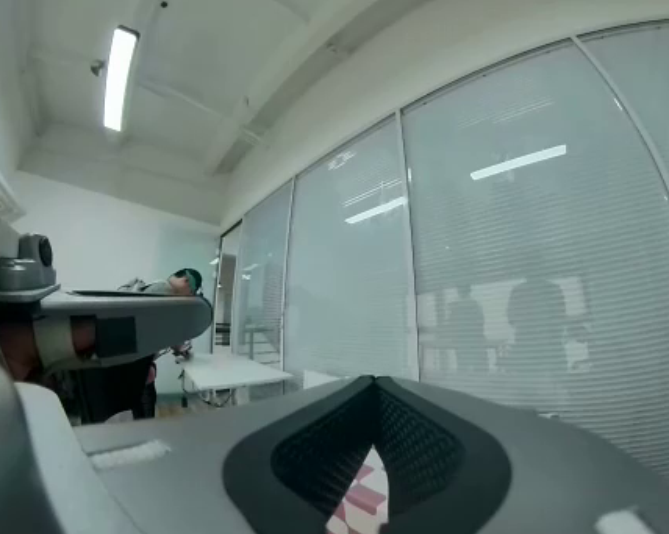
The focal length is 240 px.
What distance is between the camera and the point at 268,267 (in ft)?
6.571

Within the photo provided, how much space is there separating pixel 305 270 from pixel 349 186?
0.615 m

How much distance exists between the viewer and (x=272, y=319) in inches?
71.12

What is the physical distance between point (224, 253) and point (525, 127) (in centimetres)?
349.0

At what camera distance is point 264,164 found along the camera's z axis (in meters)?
2.547

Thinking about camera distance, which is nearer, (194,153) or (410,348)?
(410,348)

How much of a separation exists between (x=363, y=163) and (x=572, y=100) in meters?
1.128

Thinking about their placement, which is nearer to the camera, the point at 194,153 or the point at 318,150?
the point at 318,150

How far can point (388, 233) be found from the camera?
3.718 feet

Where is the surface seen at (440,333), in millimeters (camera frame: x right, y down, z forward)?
(414, 271, 860)

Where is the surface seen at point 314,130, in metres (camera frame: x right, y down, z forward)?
(-0.198, -1.160, 1.871)

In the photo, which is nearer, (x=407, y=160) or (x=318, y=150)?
(x=407, y=160)

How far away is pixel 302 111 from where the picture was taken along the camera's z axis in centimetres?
216.1

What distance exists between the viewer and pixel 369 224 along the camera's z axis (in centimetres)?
123.6

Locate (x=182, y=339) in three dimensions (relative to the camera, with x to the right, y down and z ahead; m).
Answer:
(-0.099, 0.046, 0.141)

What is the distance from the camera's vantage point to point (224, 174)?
3617mm

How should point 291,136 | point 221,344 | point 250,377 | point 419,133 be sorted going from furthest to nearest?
point 221,344 > point 291,136 > point 250,377 > point 419,133

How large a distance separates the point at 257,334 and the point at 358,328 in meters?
1.150

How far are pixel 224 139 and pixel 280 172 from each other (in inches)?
51.74

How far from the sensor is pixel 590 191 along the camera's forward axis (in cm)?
49.0

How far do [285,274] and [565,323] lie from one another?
5.429 feet

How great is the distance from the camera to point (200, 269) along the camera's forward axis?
315.9cm

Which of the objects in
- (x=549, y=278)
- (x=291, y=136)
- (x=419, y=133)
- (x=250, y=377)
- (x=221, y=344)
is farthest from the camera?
(x=221, y=344)
